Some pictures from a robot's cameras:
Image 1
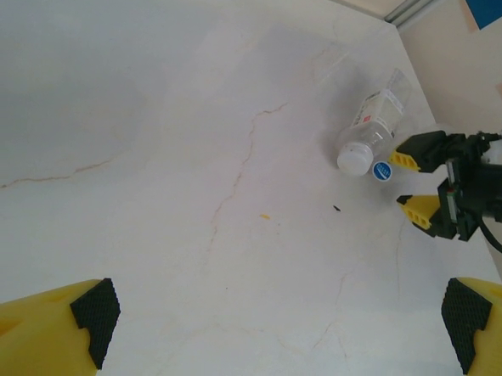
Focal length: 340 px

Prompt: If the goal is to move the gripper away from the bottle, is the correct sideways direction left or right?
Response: Left

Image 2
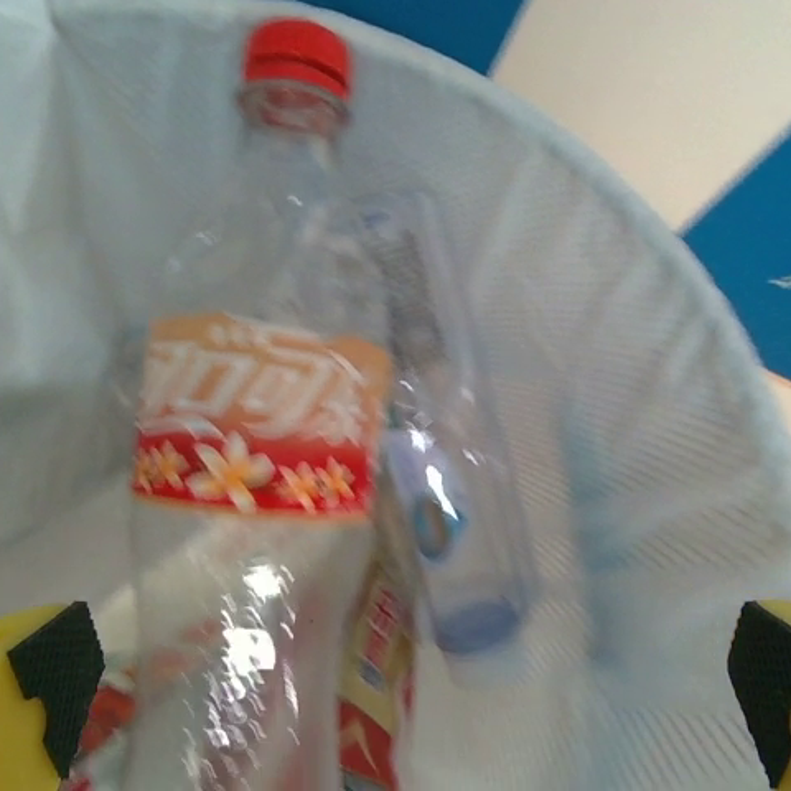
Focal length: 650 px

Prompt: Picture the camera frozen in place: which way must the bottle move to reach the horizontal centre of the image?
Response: Right

